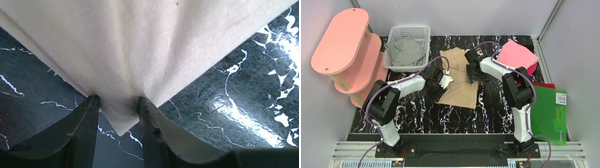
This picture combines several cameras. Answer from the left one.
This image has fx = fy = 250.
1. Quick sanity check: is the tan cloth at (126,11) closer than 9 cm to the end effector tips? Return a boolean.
true
